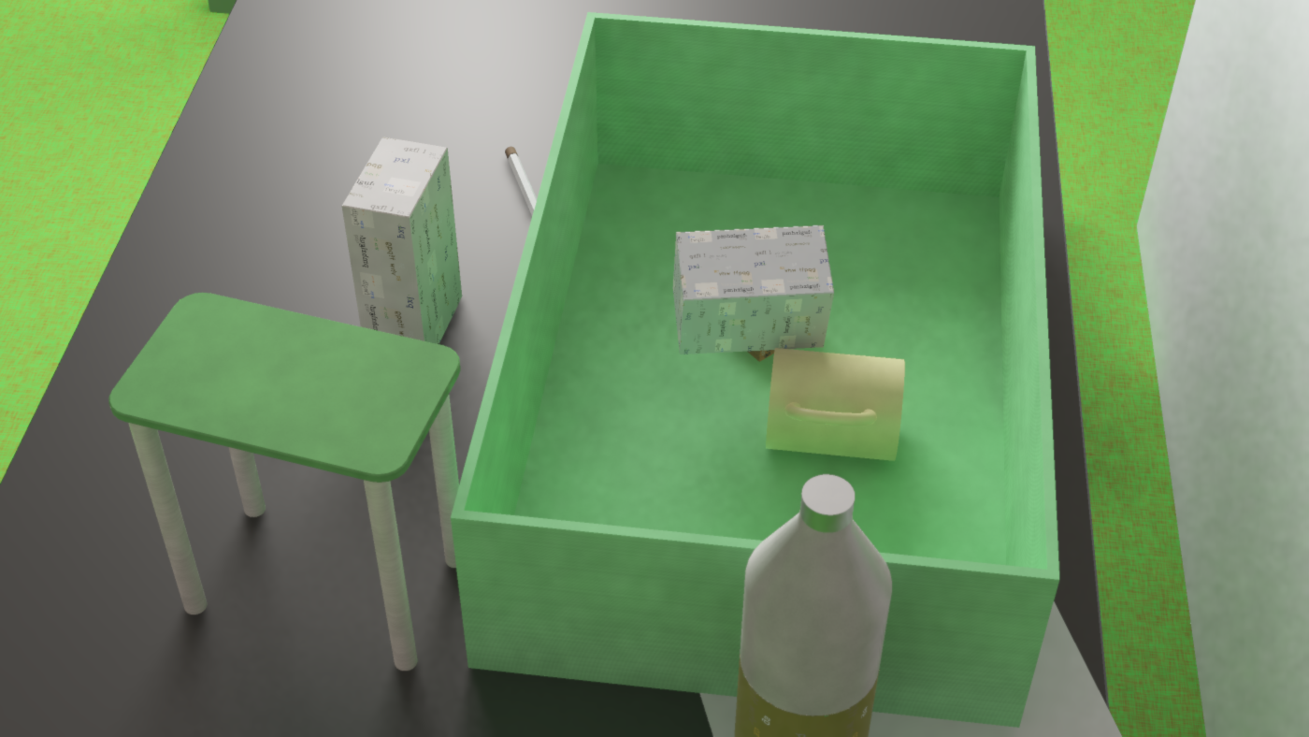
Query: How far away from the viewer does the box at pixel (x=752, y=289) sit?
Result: ~1.37 m
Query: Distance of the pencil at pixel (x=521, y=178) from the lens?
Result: ~1.67 m
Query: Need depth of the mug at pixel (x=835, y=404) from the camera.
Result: ~1.38 m
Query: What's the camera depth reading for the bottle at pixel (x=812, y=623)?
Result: ~1.02 m
